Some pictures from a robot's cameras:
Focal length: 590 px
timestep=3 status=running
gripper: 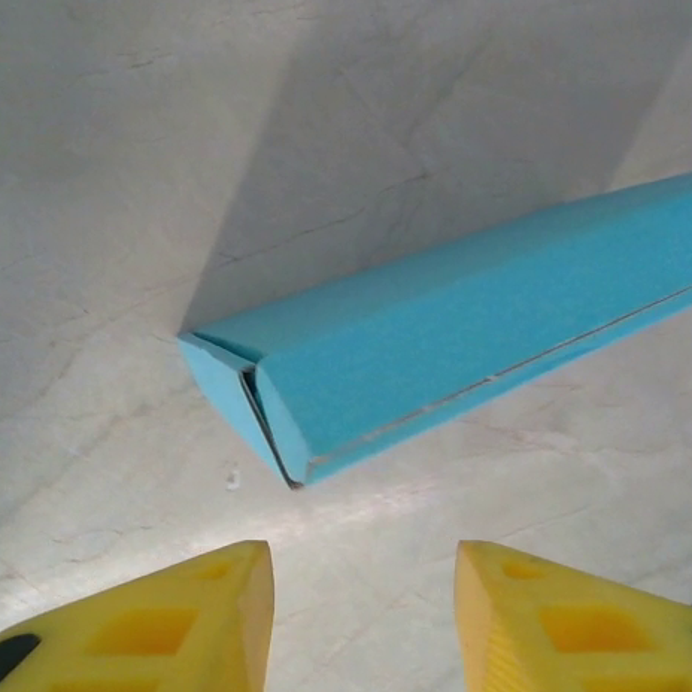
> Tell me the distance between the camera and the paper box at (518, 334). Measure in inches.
about 5.1 inches
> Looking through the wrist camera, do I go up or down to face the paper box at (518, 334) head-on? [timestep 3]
up
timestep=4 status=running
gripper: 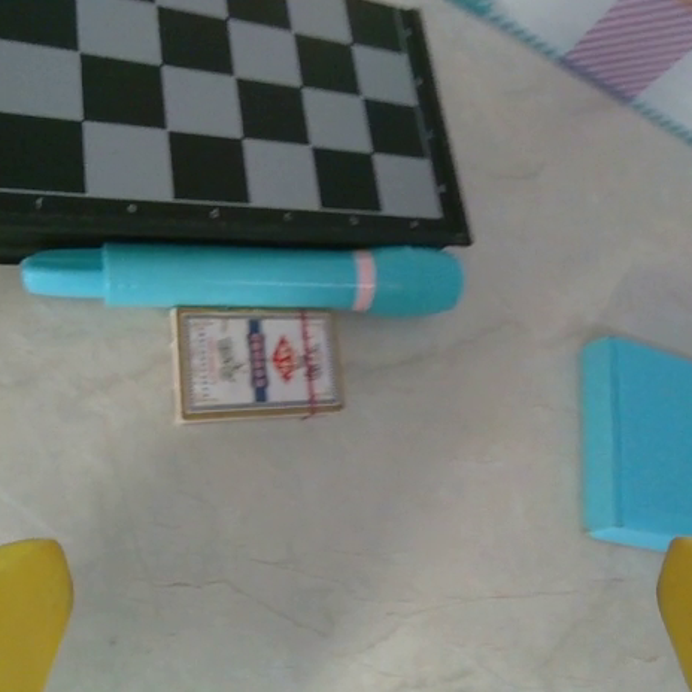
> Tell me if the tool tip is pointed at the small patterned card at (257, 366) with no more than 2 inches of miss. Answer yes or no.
no
